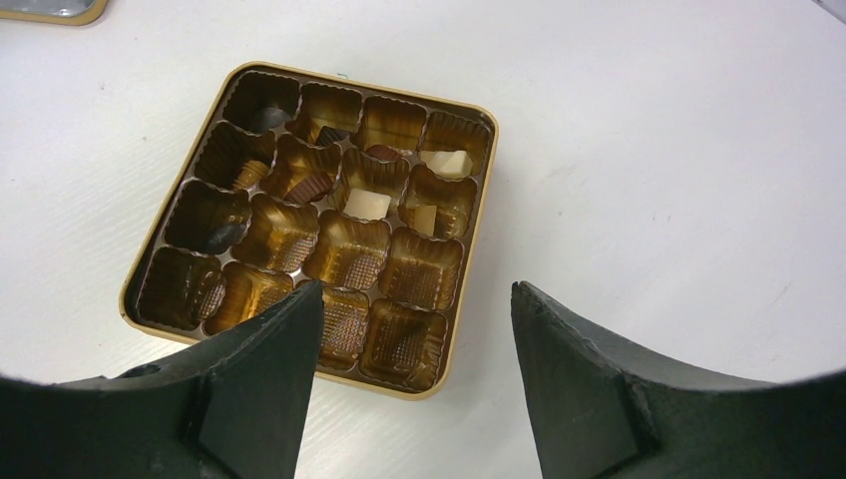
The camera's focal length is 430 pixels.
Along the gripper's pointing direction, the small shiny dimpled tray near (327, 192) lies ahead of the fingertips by 11.5 cm.
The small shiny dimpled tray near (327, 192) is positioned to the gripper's left.
